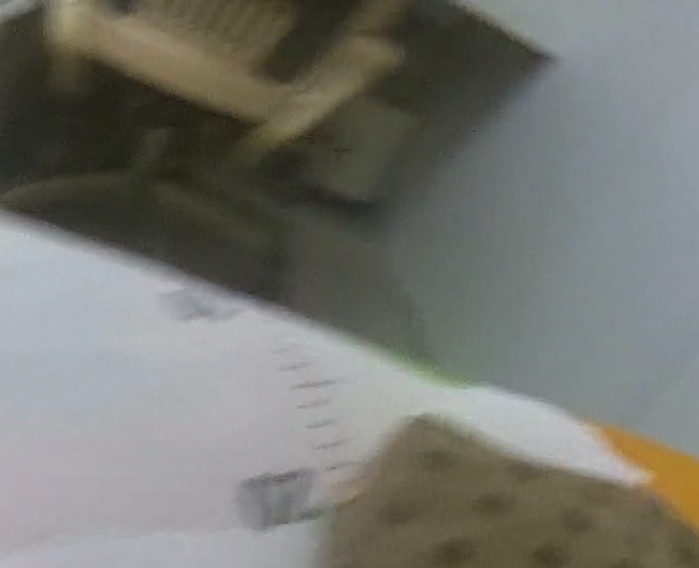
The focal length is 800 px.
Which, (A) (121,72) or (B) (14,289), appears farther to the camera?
(A) (121,72)

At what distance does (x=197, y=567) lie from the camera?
10.23 inches

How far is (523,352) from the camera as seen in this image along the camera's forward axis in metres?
1.31

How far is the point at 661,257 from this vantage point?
1.08 metres

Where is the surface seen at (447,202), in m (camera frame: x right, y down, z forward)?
(0.205, -0.176, 1.728)

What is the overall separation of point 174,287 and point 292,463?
9.6 cm

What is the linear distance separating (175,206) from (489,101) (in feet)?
2.42

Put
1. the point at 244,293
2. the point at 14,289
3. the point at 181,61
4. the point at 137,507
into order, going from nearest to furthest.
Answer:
the point at 137,507 → the point at 14,289 → the point at 181,61 → the point at 244,293

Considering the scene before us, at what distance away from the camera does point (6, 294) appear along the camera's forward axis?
0.30 meters

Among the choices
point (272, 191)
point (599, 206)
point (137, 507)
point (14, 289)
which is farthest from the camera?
point (272, 191)

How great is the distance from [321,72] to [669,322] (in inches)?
22.66

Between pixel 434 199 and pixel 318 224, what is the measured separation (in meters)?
0.27

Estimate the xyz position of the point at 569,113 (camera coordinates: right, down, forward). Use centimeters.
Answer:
(38.9, -32.2, 142.9)

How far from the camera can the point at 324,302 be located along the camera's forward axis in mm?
1579

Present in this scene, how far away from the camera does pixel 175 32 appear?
1.01 m

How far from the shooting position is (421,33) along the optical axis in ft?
3.64

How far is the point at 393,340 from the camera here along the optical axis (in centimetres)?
159.4

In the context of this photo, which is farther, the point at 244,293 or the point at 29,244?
the point at 244,293

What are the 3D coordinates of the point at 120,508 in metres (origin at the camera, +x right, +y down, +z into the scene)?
(-0.081, 0.072, 0.263)

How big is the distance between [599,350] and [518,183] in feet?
1.54

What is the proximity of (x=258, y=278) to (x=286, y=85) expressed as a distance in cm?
48.1

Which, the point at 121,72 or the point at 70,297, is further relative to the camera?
the point at 121,72

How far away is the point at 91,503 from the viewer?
0.26m
